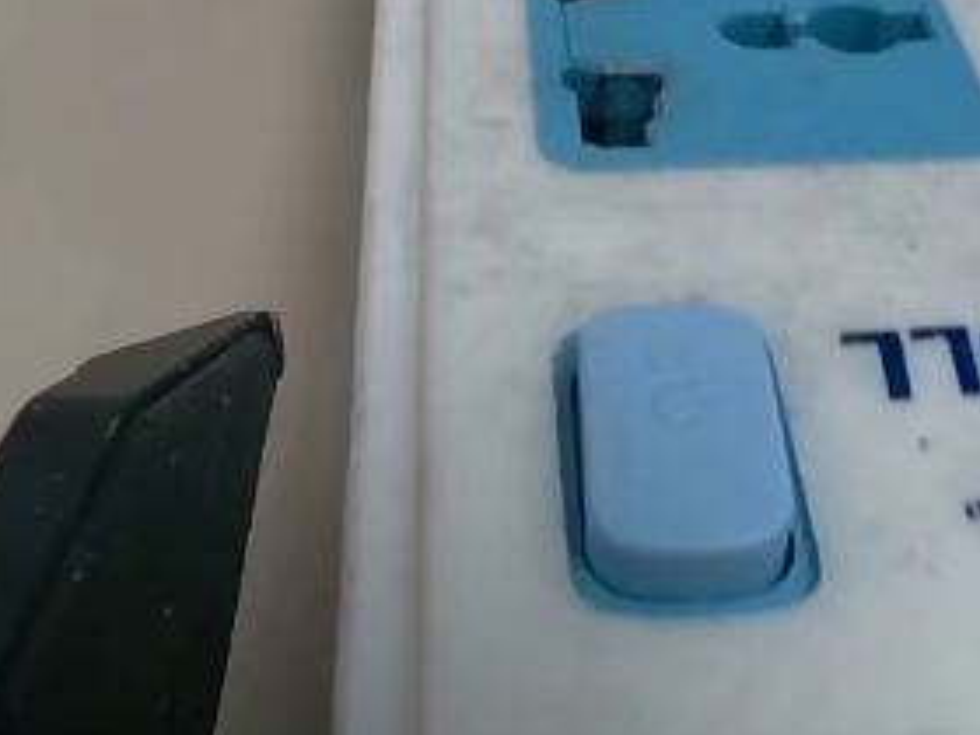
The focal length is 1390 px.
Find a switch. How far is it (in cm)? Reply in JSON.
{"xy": [691, 509], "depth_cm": 7.2}
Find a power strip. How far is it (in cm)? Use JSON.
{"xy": [880, 603], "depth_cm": 7.2}
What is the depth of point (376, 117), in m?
0.103
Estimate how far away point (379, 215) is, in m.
0.094
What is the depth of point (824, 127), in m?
0.101
